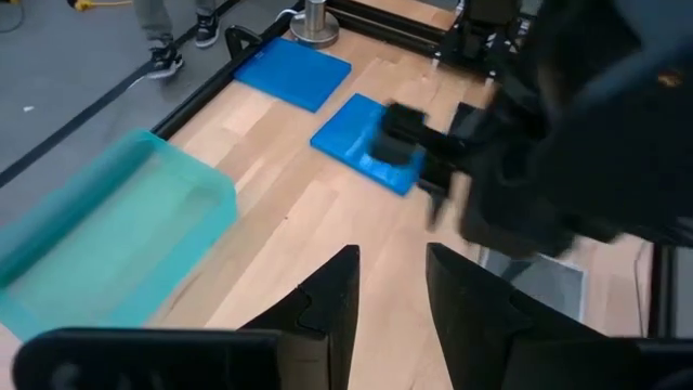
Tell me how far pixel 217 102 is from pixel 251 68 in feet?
0.321

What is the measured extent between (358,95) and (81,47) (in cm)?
230.1

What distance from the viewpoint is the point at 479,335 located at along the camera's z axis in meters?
0.067

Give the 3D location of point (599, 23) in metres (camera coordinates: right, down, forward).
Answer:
(0.105, -0.074, 0.146)

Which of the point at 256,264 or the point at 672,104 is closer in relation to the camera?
the point at 672,104

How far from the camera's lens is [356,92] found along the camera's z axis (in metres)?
0.641

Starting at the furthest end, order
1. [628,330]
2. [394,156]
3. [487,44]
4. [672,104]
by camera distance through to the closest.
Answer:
[487,44], [628,330], [394,156], [672,104]

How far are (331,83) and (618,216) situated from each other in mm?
562

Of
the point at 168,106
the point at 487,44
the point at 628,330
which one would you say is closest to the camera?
the point at 628,330

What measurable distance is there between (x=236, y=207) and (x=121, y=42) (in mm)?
2258

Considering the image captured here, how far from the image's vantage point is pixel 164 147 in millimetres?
497

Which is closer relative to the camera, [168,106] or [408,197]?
[408,197]

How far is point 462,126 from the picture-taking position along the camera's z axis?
594 millimetres

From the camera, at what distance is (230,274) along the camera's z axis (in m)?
0.450

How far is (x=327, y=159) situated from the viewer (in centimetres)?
55.5

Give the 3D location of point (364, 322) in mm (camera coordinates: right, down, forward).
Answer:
(18, 150, 426)

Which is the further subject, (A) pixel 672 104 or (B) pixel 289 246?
(B) pixel 289 246

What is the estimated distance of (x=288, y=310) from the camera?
6.5 centimetres

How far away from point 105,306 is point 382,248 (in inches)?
13.82

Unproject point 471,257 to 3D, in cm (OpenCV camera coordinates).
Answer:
(16.5, 7.9, 47.5)

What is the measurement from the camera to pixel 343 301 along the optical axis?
7.3 cm

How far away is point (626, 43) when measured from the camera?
0.427 feet

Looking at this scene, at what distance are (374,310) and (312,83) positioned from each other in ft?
1.364
